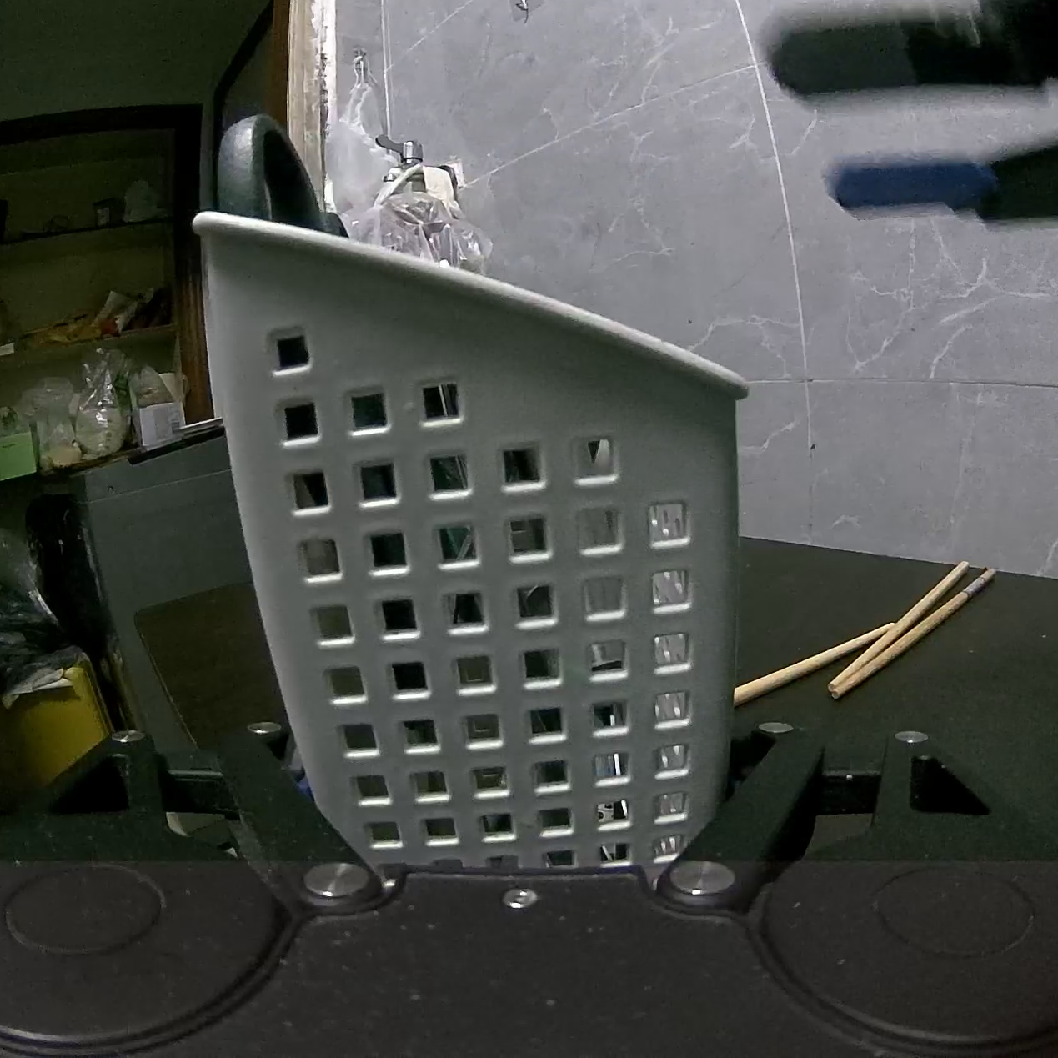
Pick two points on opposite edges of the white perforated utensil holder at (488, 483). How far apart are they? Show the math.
Real size ≈ 7.4 cm
Edge pixels: (244, 536), (736, 553)
Size in the image = √((736 - 244)² + (553 - 536)²) = 492 px
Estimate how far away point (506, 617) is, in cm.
9.2
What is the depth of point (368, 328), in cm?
7.8
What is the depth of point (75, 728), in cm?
125.8
